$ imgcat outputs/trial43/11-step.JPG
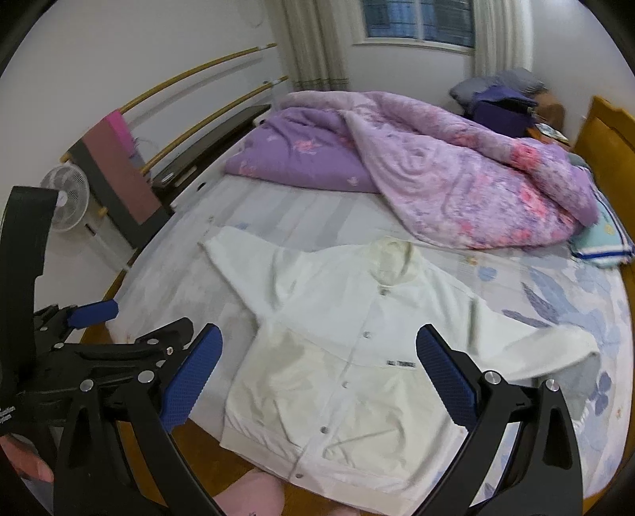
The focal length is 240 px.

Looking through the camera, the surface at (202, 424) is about 461 millimeters away.
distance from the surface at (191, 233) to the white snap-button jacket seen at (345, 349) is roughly 760 millimeters
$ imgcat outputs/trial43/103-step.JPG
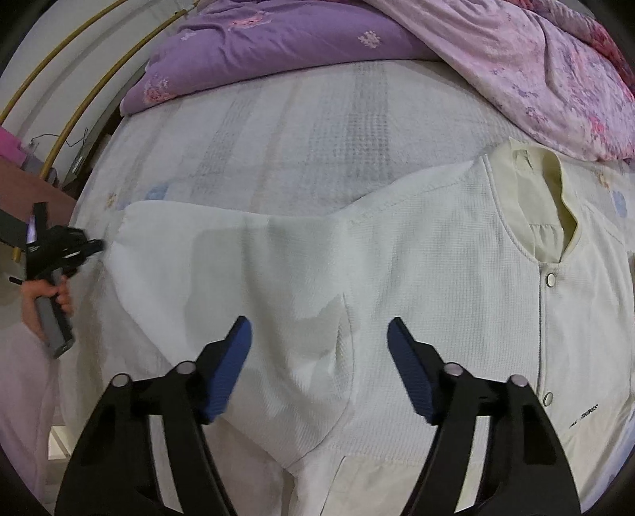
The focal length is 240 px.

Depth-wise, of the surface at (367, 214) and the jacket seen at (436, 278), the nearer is the jacket seen at (436, 278).
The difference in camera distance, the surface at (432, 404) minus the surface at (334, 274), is -139 millimeters.
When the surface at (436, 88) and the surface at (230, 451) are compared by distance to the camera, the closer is the surface at (230, 451).
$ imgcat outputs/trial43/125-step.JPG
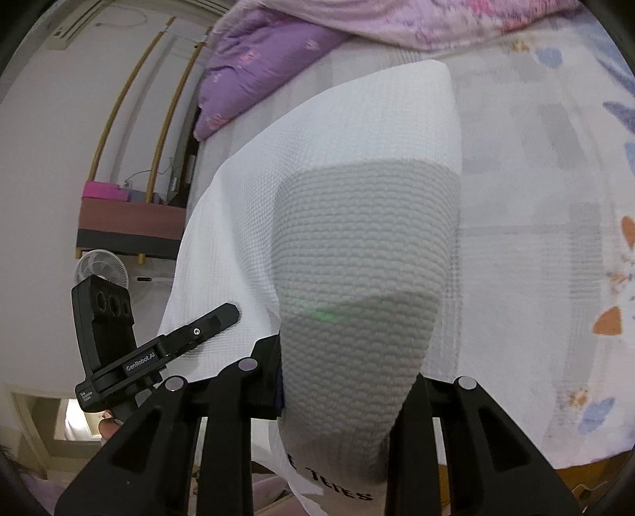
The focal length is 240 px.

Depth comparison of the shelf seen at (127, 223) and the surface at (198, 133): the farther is the shelf seen at (127, 223).
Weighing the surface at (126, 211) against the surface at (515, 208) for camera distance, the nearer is the surface at (515, 208).
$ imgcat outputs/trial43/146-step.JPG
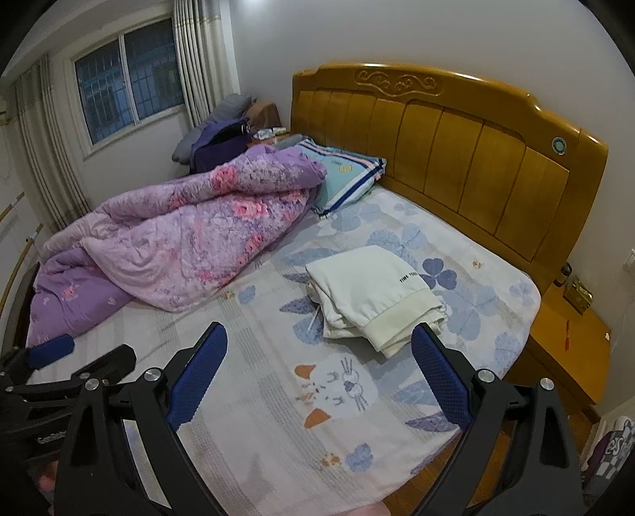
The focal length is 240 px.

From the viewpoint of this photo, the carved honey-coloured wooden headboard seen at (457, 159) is 736 millimeters away.
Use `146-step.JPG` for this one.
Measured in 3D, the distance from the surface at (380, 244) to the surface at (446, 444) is 674 millimeters.
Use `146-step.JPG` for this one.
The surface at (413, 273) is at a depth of 645 millimeters.
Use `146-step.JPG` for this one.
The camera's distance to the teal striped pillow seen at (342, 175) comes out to 1056 millimeters.
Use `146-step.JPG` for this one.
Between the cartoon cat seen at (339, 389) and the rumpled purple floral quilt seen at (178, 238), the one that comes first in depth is the cartoon cat.
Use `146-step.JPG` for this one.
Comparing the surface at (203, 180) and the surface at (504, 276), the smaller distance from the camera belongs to the surface at (504, 276).
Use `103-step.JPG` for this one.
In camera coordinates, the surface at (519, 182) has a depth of 191 millimeters.
